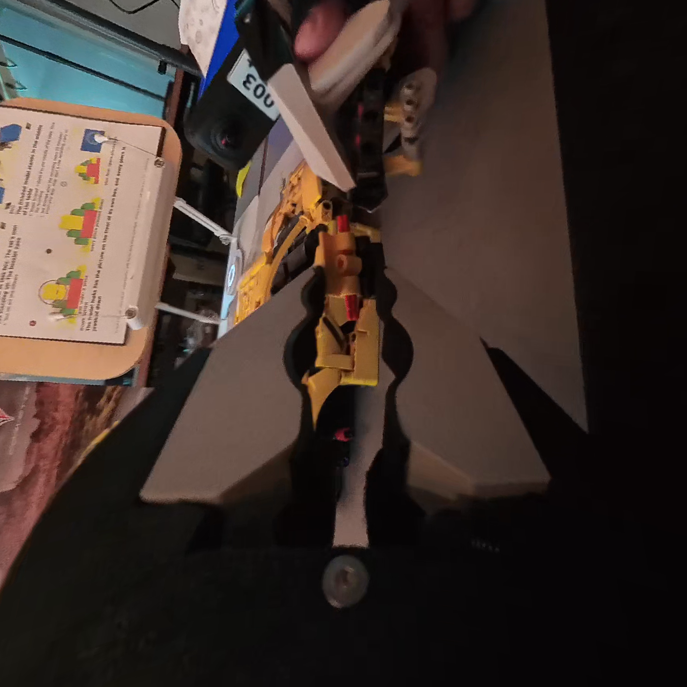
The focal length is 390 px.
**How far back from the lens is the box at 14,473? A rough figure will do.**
roughly 0.43 metres

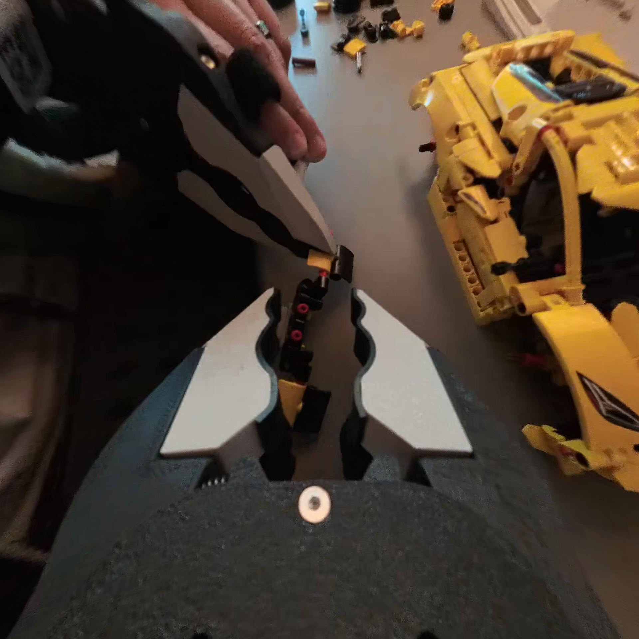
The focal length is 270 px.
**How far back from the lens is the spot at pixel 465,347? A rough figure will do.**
roughly 0.16 metres

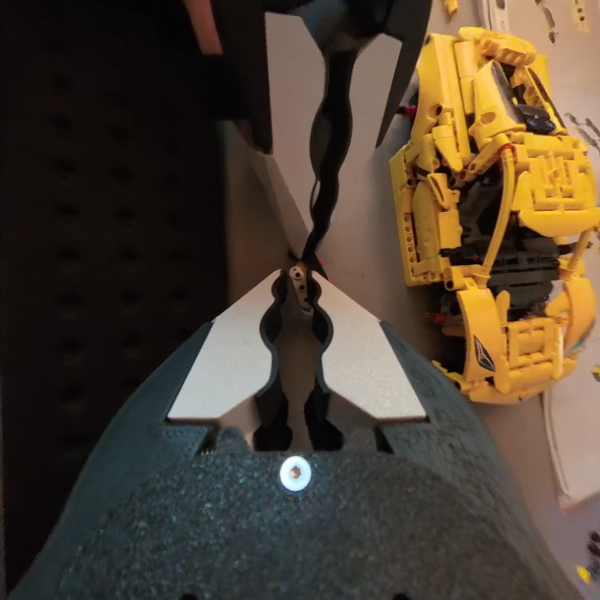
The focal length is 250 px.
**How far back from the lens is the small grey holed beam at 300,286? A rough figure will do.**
roughly 0.15 metres

